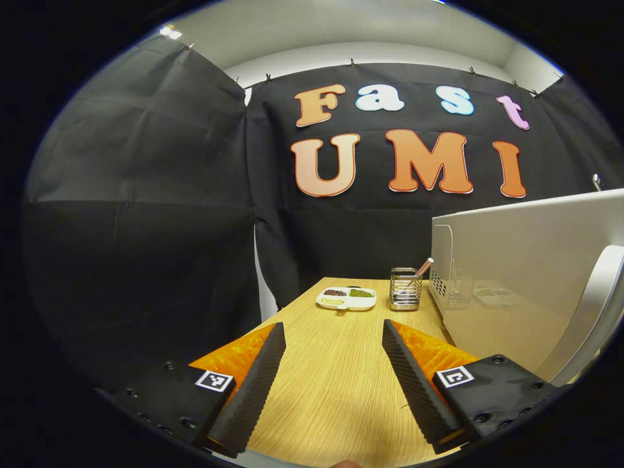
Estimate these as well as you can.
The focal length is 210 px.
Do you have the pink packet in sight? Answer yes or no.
no
